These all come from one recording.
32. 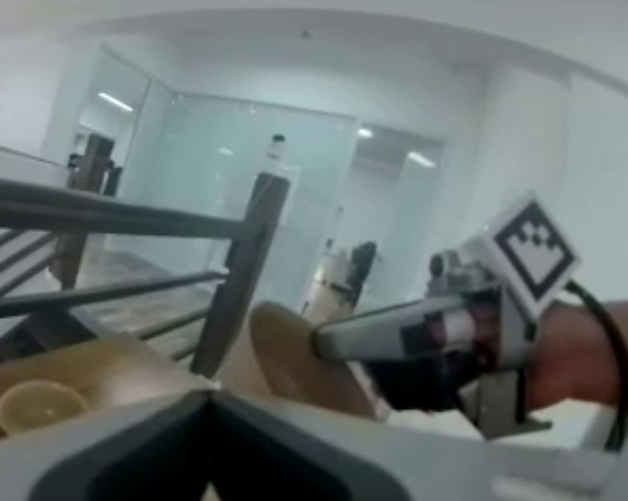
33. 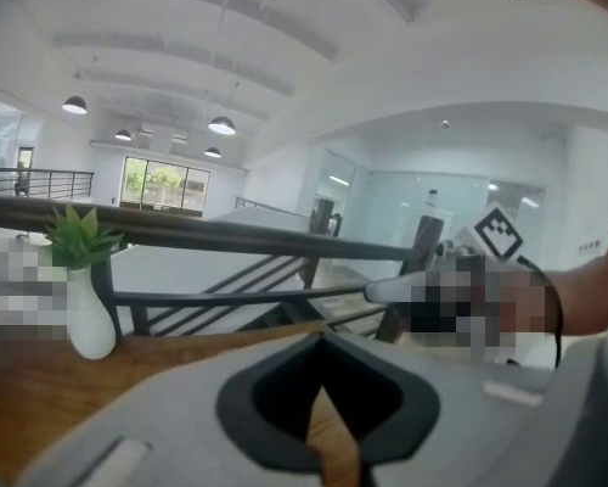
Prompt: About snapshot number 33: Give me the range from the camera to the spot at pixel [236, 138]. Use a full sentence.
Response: The spot at pixel [236, 138] lies at roughly 5.69 metres from the camera.

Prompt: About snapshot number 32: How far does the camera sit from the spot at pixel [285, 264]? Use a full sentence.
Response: The depth of the spot at pixel [285, 264] is 3.60 metres.

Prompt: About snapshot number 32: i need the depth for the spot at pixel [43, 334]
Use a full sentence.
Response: The estimated depth of the spot at pixel [43, 334] from the camera is 1.54 metres.

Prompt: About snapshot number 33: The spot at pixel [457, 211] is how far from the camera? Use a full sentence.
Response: The spot at pixel [457, 211] sits 2.42 metres from the camera.

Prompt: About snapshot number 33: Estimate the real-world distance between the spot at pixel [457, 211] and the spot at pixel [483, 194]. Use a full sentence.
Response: The distance of the spot at pixel [457, 211] from the spot at pixel [483, 194] is about 0.50 metres.

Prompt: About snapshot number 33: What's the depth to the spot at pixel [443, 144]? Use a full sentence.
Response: The range from the camera to the spot at pixel [443, 144] is 2.50 metres.

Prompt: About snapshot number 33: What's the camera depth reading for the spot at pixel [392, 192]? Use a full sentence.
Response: Looking through the camera, the spot at pixel [392, 192] is about 3.49 metres away.

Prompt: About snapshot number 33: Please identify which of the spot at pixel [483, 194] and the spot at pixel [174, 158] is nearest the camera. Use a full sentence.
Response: Measured from the camera, the closer of the spot at pixel [483, 194] and the spot at pixel [174, 158] is the spot at pixel [483, 194].

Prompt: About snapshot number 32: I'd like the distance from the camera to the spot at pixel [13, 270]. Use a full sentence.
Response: The camera is separated from the spot at pixel [13, 270] by 1.45 metres.

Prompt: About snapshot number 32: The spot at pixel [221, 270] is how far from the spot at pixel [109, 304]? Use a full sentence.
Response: Between the spot at pixel [109, 304] and the spot at pixel [221, 270], the distance is 1.61 metres.

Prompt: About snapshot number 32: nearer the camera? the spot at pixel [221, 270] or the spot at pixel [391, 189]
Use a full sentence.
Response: Of the two, the spot at pixel [221, 270] and the spot at pixel [391, 189], the one nearest the camera is the spot at pixel [221, 270].

